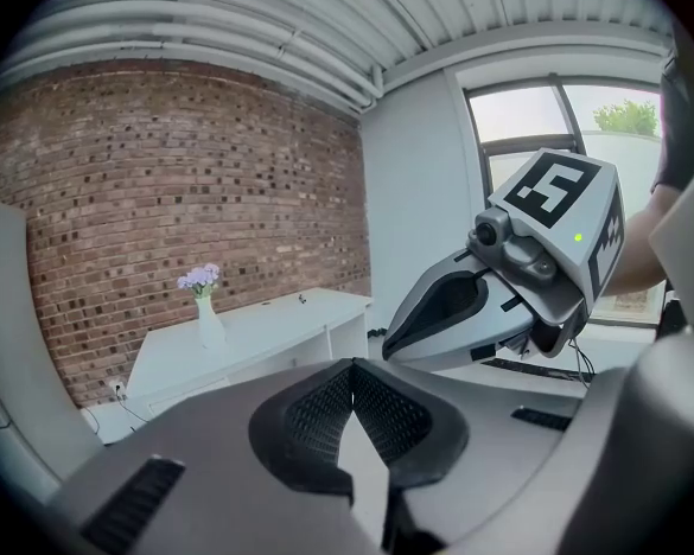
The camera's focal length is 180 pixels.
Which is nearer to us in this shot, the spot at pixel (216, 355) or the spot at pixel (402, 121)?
the spot at pixel (216, 355)
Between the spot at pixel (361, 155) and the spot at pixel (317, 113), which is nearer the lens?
the spot at pixel (317, 113)
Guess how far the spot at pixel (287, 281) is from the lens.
1.36 metres
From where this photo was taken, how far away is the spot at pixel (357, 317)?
1.18 metres
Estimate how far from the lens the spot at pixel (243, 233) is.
1.09 metres
